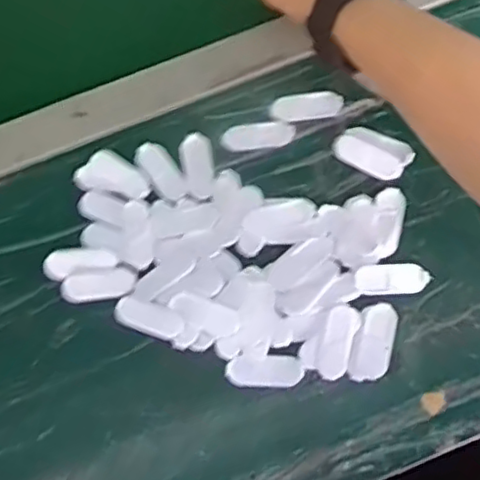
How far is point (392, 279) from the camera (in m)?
0.448
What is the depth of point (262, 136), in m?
0.484
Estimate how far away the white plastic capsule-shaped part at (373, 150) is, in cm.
48.0
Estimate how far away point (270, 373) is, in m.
0.438
